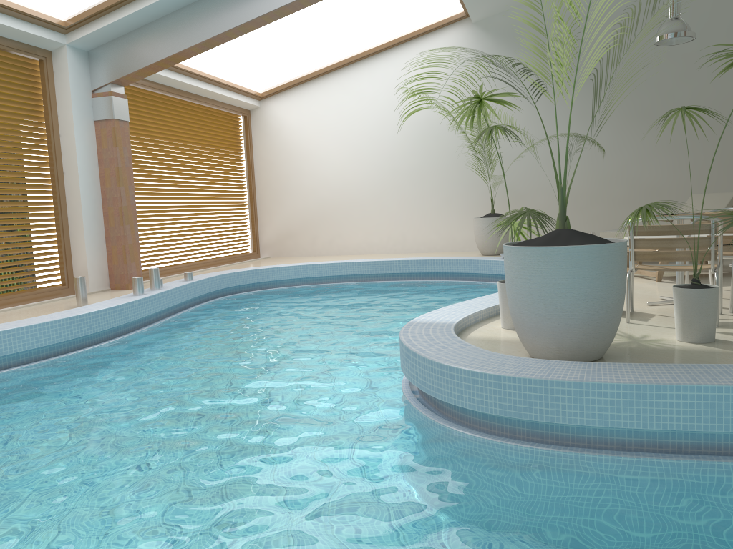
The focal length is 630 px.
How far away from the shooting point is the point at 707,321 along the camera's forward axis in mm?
3695

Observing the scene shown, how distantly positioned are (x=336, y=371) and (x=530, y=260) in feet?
5.88

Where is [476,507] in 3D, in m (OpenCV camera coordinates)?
(0.41, 0.88, 2.39)

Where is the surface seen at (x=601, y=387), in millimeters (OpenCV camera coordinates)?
(1028, 496, 2774)

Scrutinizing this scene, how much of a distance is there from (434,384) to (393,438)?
14.7 inches

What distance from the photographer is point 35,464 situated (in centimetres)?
305

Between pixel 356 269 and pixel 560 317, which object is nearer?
pixel 560 317

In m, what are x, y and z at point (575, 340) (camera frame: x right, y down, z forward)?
(1.09, 0.35, 3.31)

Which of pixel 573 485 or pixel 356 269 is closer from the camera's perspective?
pixel 573 485

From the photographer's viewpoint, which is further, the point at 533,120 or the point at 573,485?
the point at 533,120

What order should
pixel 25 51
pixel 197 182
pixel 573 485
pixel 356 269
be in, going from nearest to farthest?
pixel 573 485
pixel 25 51
pixel 356 269
pixel 197 182

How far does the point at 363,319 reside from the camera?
6.60 meters

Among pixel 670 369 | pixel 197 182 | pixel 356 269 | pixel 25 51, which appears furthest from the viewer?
pixel 197 182

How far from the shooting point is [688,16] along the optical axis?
10.5 meters

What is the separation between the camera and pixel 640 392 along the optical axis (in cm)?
273

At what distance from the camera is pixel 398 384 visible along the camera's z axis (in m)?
4.11

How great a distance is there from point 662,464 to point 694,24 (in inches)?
399

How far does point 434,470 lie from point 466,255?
8.50 meters

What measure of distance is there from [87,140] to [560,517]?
24.9 ft

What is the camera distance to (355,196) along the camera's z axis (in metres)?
12.4

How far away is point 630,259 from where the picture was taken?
14.7 feet

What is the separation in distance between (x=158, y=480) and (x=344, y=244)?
9.95 meters

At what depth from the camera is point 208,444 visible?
3.19 metres
